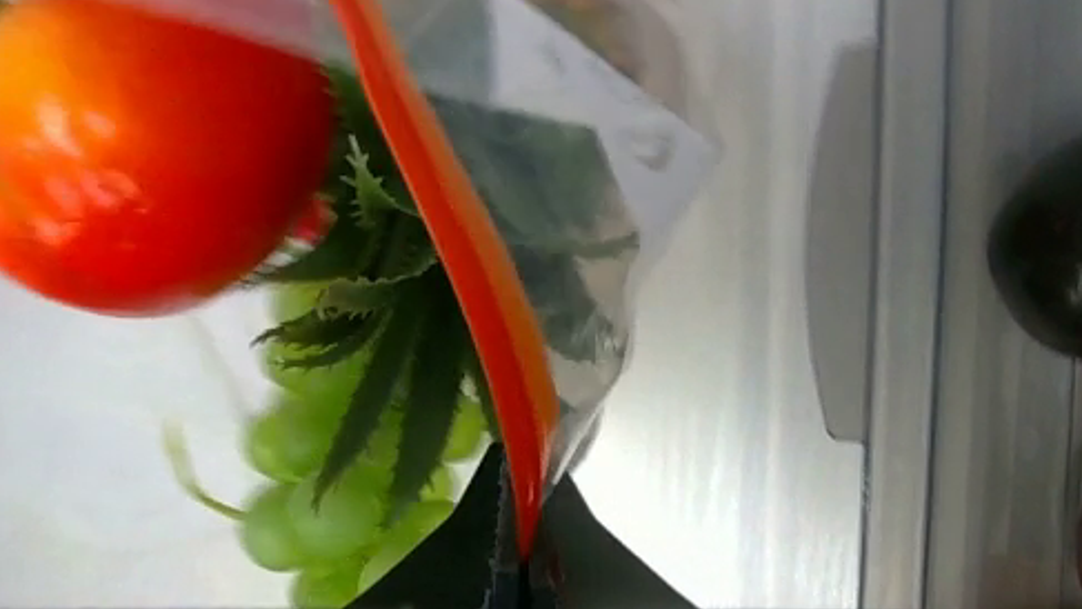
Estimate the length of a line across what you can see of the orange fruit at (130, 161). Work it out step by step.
True size ≈ 5.6 cm
Opposite edges: (86, 307), (174, 20)
Size in the image = √((174 - 86)² + (307 - 20)²) = 300 px
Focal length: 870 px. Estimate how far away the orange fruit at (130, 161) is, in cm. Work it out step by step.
Distance from the camera = focal length × true size / size in the image = 870 × 5.6 / 300 = 16.2 cm
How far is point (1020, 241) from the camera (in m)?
0.219
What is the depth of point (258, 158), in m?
0.163
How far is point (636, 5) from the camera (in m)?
0.296
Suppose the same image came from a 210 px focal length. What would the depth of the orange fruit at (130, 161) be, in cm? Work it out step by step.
Distance from the camera = focal length × true size / size in the image = 210 × 5.6 / 300 = 3.9 cm
